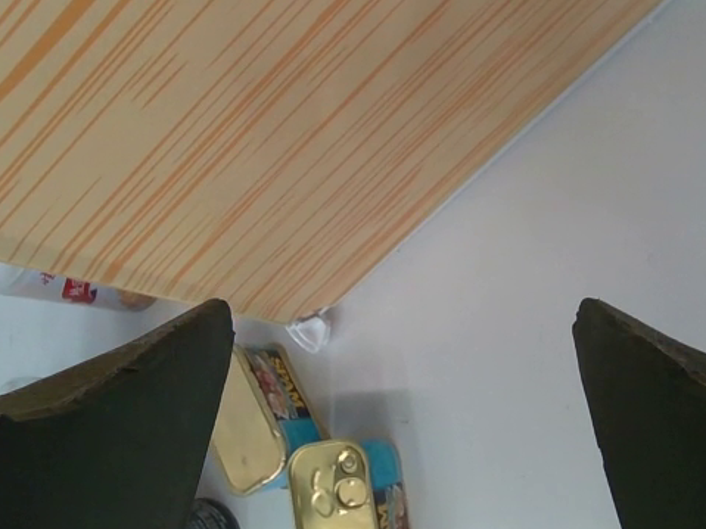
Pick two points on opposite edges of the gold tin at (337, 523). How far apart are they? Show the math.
True span ~ 6.4 cm
Edge pixels: (297, 528), (405, 515)
Span in the image = sqrt((405 - 297)**2 + (528 - 515)**2) = 109 px
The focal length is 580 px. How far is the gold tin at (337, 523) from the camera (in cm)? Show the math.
Distance = focal length * true span / span in the image = 580 * 6.4 / 109 = 34.1 cm
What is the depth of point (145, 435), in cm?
9.9
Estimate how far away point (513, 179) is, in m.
0.38
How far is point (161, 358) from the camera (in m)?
0.11
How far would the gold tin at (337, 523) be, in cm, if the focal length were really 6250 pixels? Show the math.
Distance = focal length * true span / span in the image = 6250 * 6.4 / 109 = 367.0 cm
